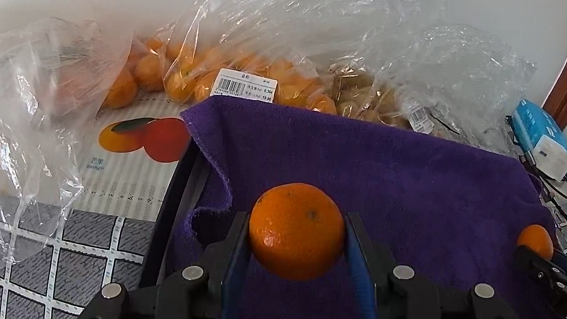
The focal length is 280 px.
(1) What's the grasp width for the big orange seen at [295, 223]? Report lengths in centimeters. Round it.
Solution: 4 centimeters.
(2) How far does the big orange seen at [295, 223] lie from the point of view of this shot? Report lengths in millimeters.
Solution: 98 millimeters.
